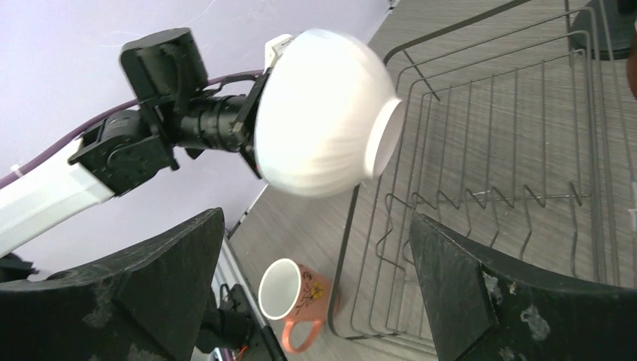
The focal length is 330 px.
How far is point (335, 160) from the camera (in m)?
0.194
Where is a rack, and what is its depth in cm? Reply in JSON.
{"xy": [509, 165], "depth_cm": 41.1}
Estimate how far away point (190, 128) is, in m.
0.322
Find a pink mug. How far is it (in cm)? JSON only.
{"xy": [299, 293], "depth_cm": 42.0}
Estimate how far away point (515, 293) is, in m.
0.069
